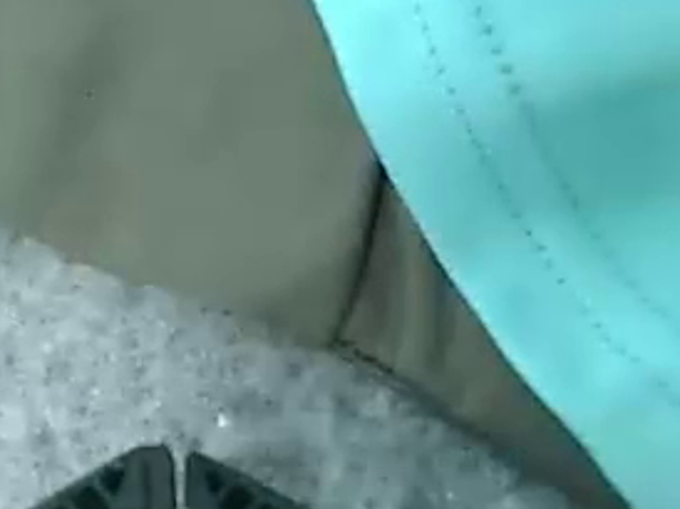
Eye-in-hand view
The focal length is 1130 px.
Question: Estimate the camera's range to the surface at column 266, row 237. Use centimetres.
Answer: 14.4 cm

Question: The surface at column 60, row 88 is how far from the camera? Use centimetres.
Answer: 14.7 cm

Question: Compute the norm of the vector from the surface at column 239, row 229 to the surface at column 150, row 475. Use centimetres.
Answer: 3.6 cm

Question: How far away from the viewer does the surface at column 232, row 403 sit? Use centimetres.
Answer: 14.7 cm

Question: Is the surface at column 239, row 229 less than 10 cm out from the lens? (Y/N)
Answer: N

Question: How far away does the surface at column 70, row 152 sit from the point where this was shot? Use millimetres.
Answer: 146 mm

